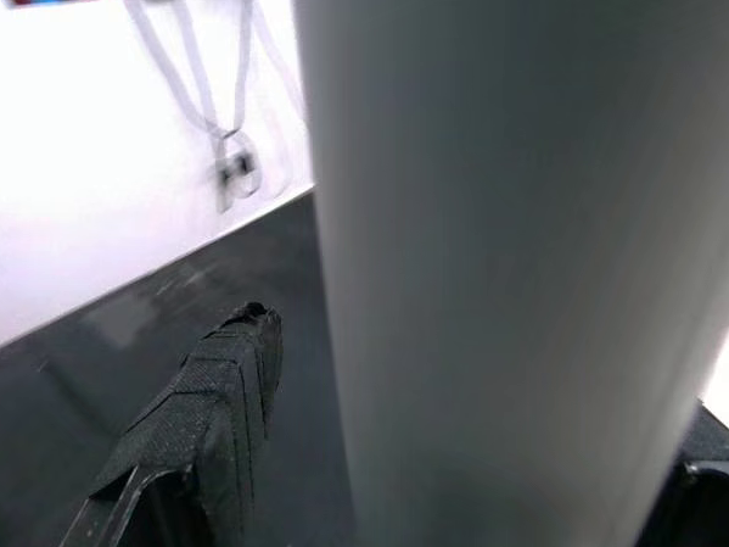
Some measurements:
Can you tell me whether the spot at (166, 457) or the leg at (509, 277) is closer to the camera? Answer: The leg at (509, 277).
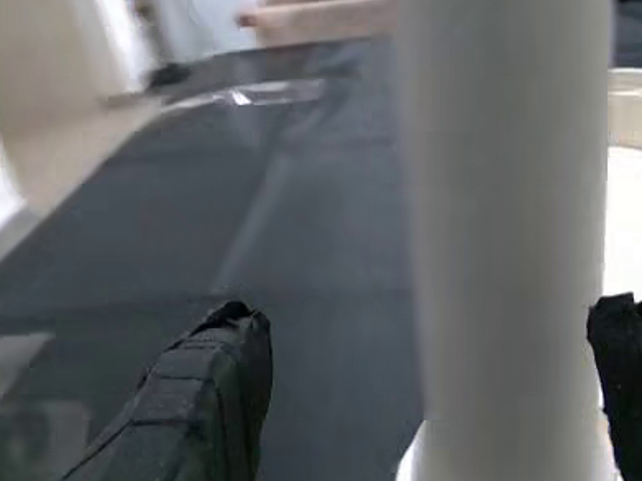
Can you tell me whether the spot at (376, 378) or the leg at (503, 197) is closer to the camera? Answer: The leg at (503, 197).
